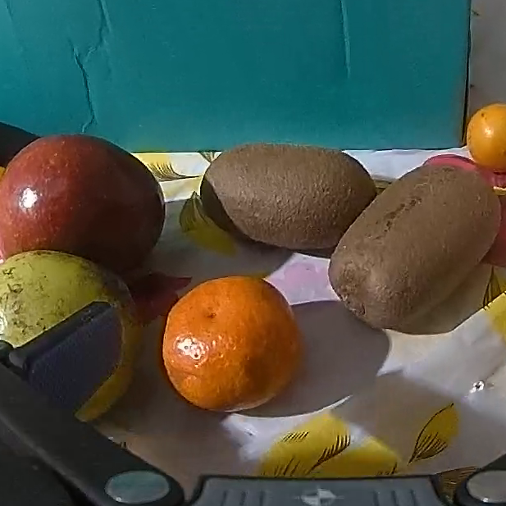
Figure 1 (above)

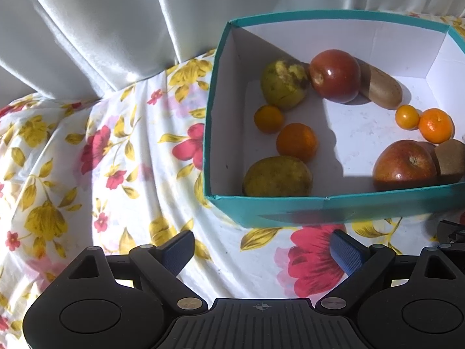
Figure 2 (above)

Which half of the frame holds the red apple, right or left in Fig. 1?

Left.

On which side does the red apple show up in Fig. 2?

Right.

